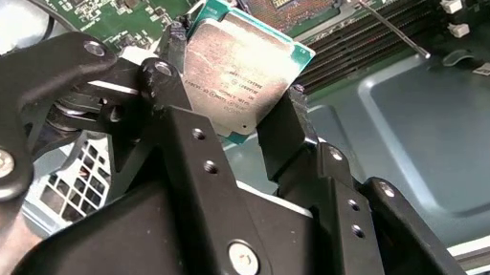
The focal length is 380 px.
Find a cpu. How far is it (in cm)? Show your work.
Location: (243, 81)
Opposite edges: (184, 46), (279, 99)
Size in pixels = sqrt((279 - 184)^2 + (99 - 46)^2) = 109 px
Actual size: about 4.2 cm
Distance = focal length * actual size / size in pixels = 380 * 4.2 / 109 = 14.6 cm
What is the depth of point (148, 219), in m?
0.070
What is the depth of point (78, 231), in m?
0.062
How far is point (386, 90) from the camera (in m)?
0.272
